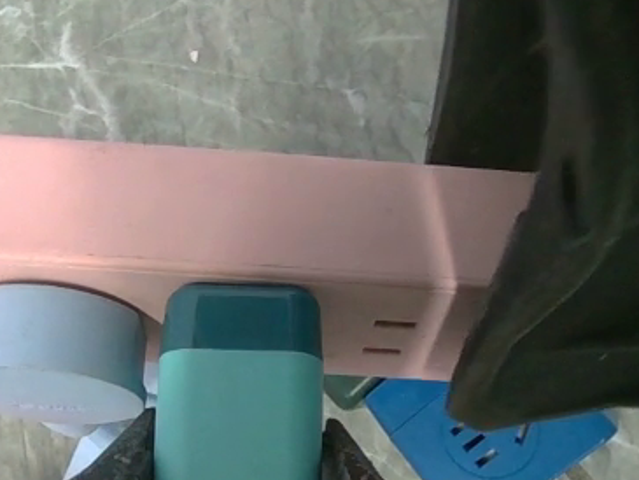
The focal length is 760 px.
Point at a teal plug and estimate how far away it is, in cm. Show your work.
Pixel: (237, 426)
Edge pixels: (155, 433), (321, 437)
Size in pixels = sqrt((321 - 155)**2 + (437 - 433)**2) = 166 px
Real size ~ 2.6 cm
Distance from the camera = focal length * real size / size in pixels = 760 * 2.6 / 166 = 11.9 cm
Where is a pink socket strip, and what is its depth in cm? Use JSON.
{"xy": [205, 216], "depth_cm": 13.1}
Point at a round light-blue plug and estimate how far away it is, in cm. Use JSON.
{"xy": [42, 347], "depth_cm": 12.6}
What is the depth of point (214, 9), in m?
0.348
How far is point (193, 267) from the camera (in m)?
0.127
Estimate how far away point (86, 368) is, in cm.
12.7
